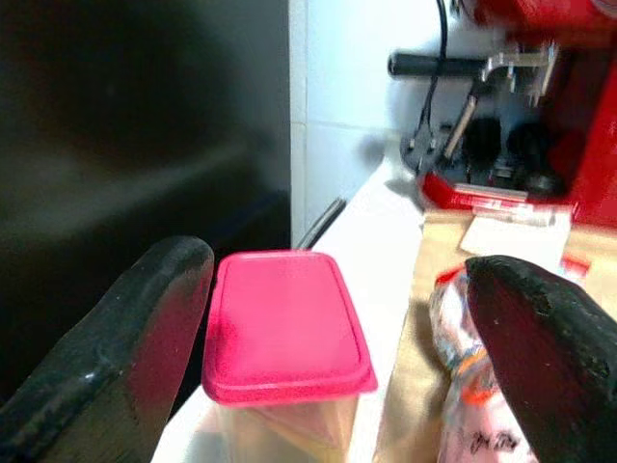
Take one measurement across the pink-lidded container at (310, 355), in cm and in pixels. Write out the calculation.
Actual size: about 5.9 cm
Edge pixels: (204, 357), (368, 355)
Size in pixels = sqrt((368 - 204)^2 + (357 - 355)^2) = 164 px
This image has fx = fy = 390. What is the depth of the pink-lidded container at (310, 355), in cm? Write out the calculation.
Depth = focal length * actual size / size in pixels = 390 * 5.9 / 164 = 14.0 cm
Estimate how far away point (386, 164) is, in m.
0.577
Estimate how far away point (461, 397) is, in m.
0.159
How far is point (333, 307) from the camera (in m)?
0.164
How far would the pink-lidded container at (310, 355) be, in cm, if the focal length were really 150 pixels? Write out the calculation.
Depth = focal length * actual size / size in pixels = 150 * 5.9 / 164 = 5.4 cm
